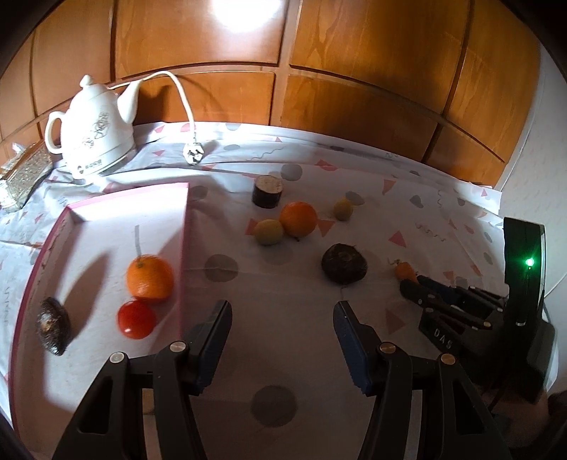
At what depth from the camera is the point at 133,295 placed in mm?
134

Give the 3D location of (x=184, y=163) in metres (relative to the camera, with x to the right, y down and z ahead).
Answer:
(-0.156, -0.134, 0.307)

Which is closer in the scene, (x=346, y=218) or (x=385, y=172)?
(x=346, y=218)

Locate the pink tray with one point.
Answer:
(184, 248)

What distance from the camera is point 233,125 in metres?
0.362

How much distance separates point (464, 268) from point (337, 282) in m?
0.232

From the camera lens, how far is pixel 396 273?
0.713 ft

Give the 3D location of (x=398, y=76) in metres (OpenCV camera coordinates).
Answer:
(0.240, -0.349, 0.295)

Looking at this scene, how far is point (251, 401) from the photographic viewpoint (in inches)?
4.67

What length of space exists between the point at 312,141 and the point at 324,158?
0.053m

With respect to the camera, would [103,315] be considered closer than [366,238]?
Yes

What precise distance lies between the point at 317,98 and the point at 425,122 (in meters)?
0.265

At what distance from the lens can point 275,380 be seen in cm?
13.2

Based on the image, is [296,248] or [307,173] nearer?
[296,248]

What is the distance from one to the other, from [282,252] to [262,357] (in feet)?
0.341

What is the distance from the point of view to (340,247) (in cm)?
20.5

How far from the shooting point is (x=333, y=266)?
192mm

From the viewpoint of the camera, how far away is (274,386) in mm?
128
